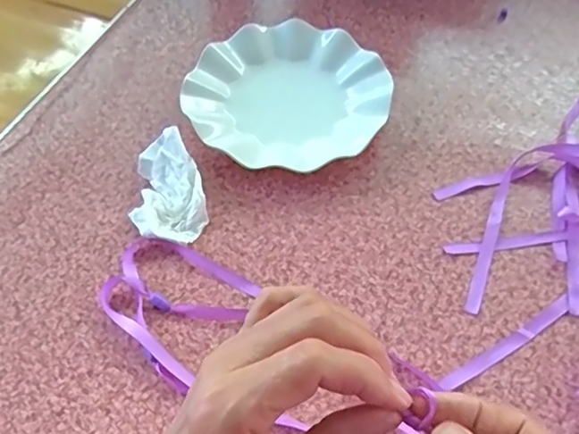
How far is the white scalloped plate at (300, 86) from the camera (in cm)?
50.7
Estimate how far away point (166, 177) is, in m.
0.430
